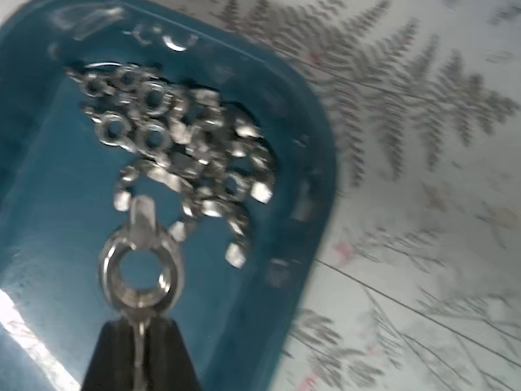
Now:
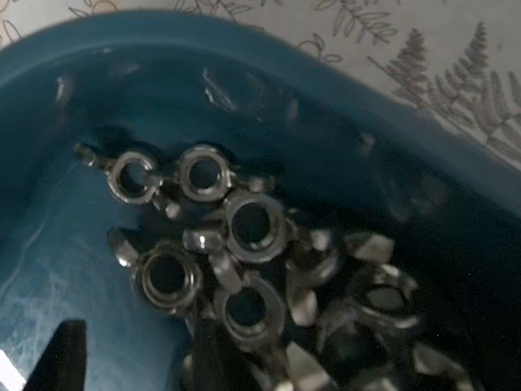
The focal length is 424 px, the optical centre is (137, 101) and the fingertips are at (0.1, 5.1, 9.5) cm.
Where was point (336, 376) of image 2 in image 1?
[196, 160]
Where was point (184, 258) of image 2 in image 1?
[122, 120]
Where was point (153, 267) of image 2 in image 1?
[107, 126]
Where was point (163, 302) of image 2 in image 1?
[112, 141]
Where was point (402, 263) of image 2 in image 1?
[223, 103]
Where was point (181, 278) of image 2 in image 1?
[121, 130]
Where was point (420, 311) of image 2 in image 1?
[233, 122]
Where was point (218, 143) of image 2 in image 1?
[132, 62]
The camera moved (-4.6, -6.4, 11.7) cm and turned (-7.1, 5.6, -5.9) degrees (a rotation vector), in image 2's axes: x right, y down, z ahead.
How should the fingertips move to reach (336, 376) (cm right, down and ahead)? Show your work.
Same point in image 1: (196, 160)
Lens distortion: small
Corrected for the turn = (196, 160) rotated by (7.1, -5.6, 5.9) degrees = (150, 110)
Parallax in y = 110 - 376 = -266 px
Pixels from centre = 110 - 101 = 9 px
Depth = (focal length * move down - pixels from centre * move ahead) / parallax = (424 * (-6.4) - 9 * 11.7) / (-266) = (-2713.6 - 105.3) / (-266) = -2818.9 / (-266) = 10.6 cm
Right of the camera ~ 5.0 cm
Down from the camera ~ 6.4 cm
Offset = (right, down, depth) - fingertips = (5.0, 6.4, 10.6) - (0.1, 5.1, 9.5) = (4.9, 1.3, 1.1) cm
Would the fingertips close on that exact spot? maybe
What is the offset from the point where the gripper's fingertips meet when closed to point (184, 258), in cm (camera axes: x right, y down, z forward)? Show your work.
Same point in image 1: (122, 120)
Lens distortion: small
Corrected for the turn = (122, 120) rotated by (7.1, -5.6, 5.9) degrees = (81, 64)
Parallax in y = 64 - 258 = -194 px
Pixels from centre = 64 - 101 = -37 px
Depth = (focal length * move down - pixels from centre * move ahead) / parallax = (424 * (-6.4) - (-37) * 11.7) / (-194) = (-2713.6 - (-432.9)) / (-194) = -2280.7 / (-194) = 11.8 cm
Right of the camera ~ 1.3 cm
Down from the camera ~ 4.1 cm
Offset = (right, down, depth) - fingertips = (1.3, 4.1, 11.8) - (0.1, 5.1, 9.5) = (1.2, -1.0, 2.3) cm
Would the fingertips close on that exact spot? no
